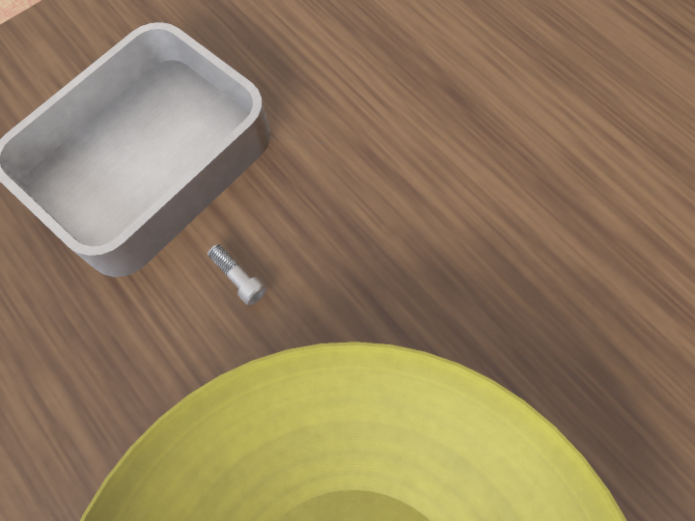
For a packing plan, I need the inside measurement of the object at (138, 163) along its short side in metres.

0.080

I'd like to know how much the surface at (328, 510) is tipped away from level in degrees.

0

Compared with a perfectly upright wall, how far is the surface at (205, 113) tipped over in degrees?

90

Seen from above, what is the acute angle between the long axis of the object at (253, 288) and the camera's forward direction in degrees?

38

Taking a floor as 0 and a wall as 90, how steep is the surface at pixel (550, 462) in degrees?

56

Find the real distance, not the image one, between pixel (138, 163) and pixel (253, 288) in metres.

0.098

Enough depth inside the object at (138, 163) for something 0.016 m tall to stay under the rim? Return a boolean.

True

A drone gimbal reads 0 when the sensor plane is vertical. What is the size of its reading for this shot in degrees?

69

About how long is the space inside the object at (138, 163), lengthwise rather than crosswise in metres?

0.108

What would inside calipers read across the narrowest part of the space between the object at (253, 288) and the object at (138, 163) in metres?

0.022

